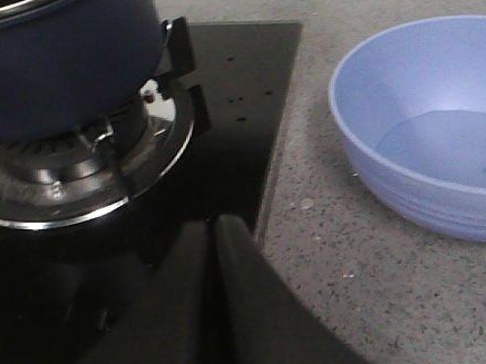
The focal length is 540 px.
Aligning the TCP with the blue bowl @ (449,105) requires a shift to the right.
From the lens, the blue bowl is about 14.0 in away.
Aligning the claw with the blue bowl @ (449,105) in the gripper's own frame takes 6.1 in to the right and 2.0 in down.
